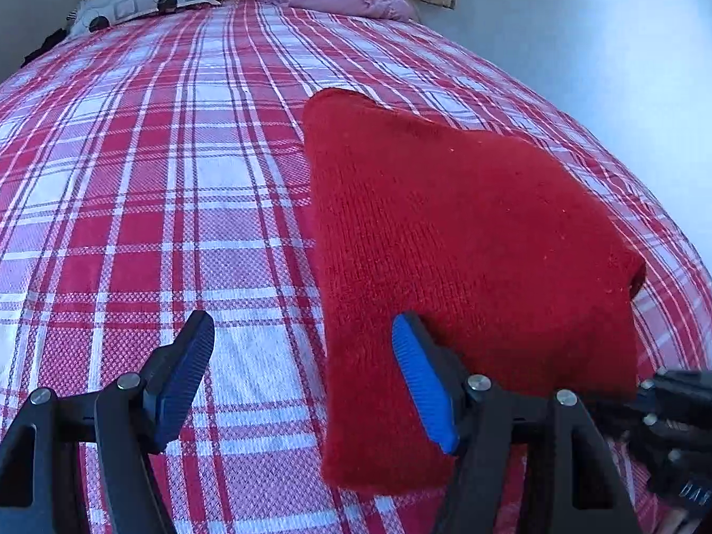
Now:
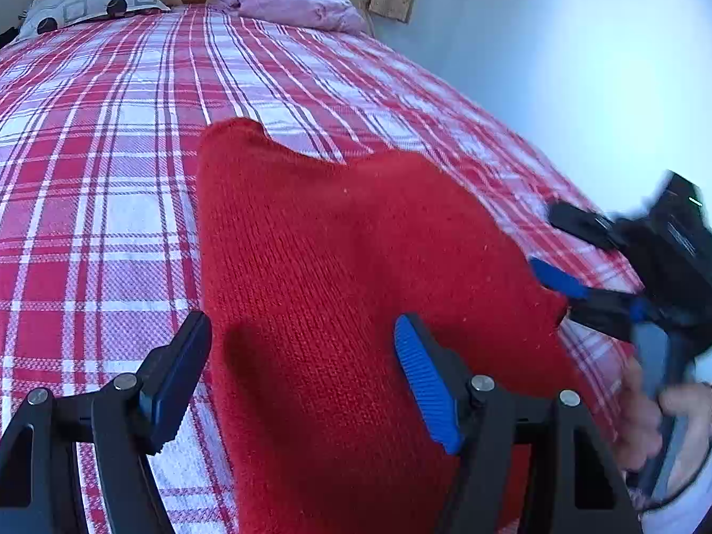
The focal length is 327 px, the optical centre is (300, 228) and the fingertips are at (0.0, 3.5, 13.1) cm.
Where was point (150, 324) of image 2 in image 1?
[247, 258]
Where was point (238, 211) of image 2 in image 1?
[348, 160]
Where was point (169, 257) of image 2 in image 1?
[260, 205]
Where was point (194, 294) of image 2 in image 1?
[286, 234]
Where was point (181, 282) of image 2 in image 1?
[274, 224]
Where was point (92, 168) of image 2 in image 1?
[177, 136]
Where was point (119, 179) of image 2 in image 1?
[204, 145]
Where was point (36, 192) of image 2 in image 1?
[123, 158]
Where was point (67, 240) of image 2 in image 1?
[160, 194]
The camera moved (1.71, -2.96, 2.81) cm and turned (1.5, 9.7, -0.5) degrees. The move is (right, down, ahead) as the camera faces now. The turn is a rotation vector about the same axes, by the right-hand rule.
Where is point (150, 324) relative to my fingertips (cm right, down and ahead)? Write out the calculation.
Same point in image 1: (247, 258)
Lens distortion: too large to triangulate
Depth ≈ 16.1 cm
Right of the camera ≈ -8.3 cm
Down from the camera ≈ 5.2 cm
Offset = (right, down, depth) - fingertips = (-8.3, 5.2, 16.1) - (0.0, 3.5, 13.1) = (-8.3, 1.7, 3.0) cm
If I closed now, would that point be between the fingertips? no
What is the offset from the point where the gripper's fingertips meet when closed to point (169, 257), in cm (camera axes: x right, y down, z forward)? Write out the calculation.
Same point in image 1: (260, 205)
Lens distortion: small
Corrected for the turn = (260, 205) rotated by (-1.5, -9.7, 0.5) degrees = (202, 212)
Parallax in y = 212 - 257 = -45 px
Pixels from centre = 212 - 228 = -16 px
Depth = (focal length × move down - pixels from centre × move ahead) / parallax = (327 × (-2.96) - (-16) × 2.81) / (-45) = (-967.92 - (-44.96)) / (-45) = -922.96 / (-45) = 20.5 cm
Right of the camera ≈ -8.8 cm
Down from the camera ≈ 1.9 cm
Offset = (right, down, depth) - fingertips = (-8.8, 1.9, 20.5) - (0.0, 3.5, 13.1) = (-8.8, -1.6, 7.4) cm
If I closed now, would that point be between the fingertips? no
